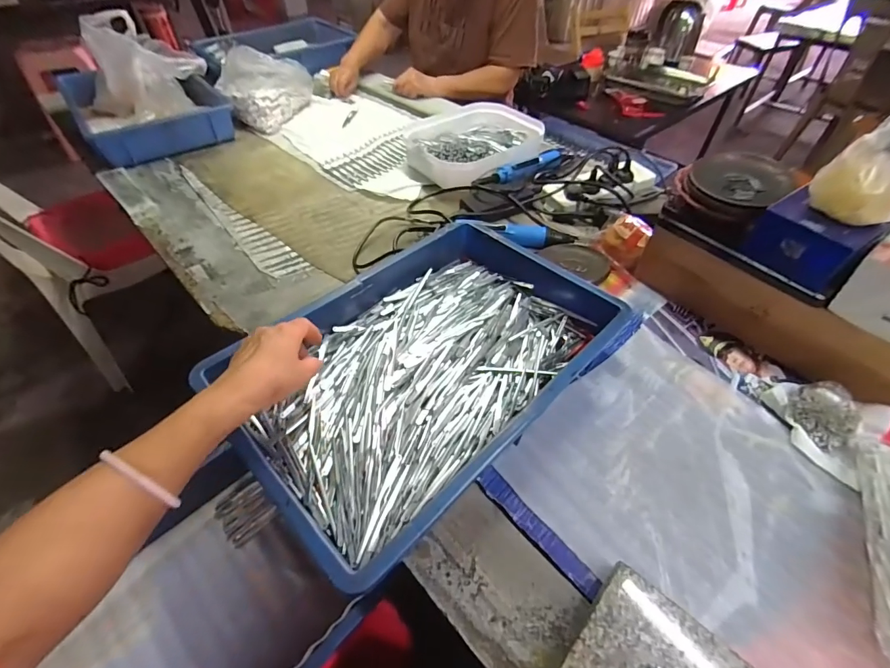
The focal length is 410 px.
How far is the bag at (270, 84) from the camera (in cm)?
98.5
